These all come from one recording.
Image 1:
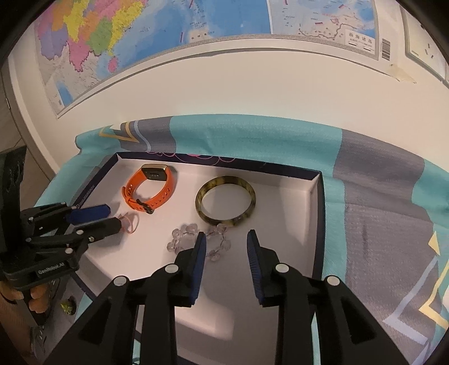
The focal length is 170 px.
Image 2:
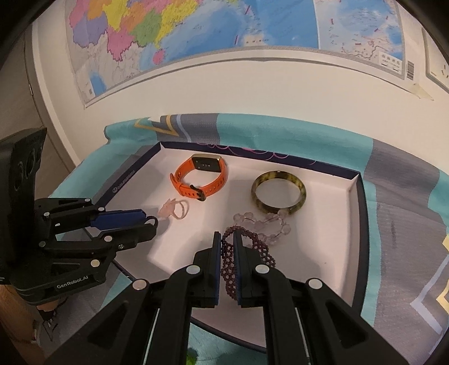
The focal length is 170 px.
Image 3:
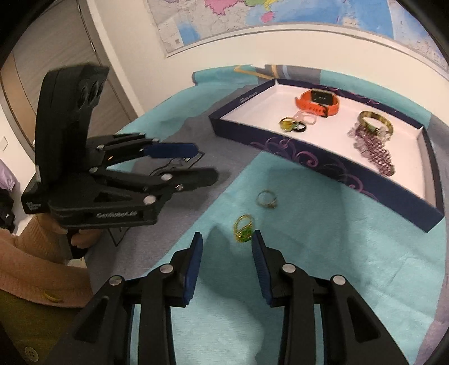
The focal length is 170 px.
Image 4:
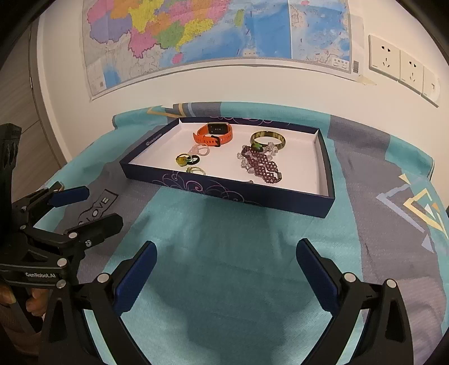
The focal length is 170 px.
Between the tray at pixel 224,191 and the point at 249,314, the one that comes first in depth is the point at 249,314.
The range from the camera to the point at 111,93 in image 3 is 934 millimeters.
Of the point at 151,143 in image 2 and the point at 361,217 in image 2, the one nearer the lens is the point at 361,217 in image 2.
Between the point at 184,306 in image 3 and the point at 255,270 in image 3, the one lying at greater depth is the point at 255,270 in image 3.
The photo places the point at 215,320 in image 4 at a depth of 107 millimeters.
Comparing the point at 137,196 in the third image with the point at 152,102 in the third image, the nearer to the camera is the point at 137,196 in the third image.
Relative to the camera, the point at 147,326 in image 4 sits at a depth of 100 millimeters.
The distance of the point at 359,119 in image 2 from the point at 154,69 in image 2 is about 376 millimeters.
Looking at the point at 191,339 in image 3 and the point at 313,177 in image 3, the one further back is the point at 313,177 in image 3.
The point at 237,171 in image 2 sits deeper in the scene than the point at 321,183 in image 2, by 38 millimeters.
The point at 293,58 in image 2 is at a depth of 165 millimeters.
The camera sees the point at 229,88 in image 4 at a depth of 354 millimeters.
